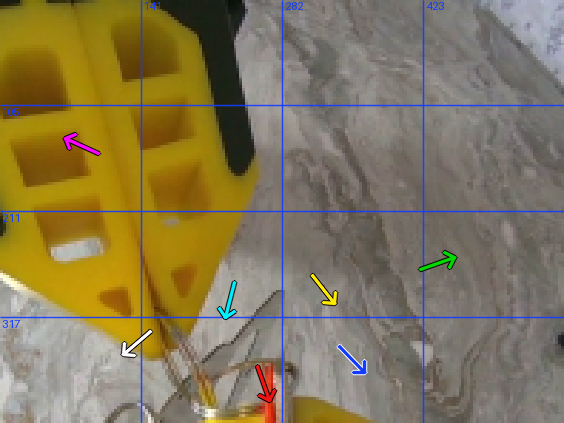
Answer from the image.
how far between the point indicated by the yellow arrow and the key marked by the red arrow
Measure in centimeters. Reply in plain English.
They're about 32.5 centimeters apart.
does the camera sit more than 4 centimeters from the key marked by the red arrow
Yes
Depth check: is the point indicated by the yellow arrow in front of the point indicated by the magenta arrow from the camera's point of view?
No
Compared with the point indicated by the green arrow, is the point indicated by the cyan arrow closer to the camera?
Yes
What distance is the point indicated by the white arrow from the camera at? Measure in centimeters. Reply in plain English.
Depth: 32.6 centimeters.
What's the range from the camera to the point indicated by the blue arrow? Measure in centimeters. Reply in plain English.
The camera is 36.1 centimeters from the point indicated by the blue arrow.
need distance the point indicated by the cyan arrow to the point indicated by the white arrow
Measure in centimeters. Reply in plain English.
It comes to 7.5 centimeters.
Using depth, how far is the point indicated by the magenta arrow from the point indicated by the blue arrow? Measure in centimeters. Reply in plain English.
I'd say 32.2 centimeters.
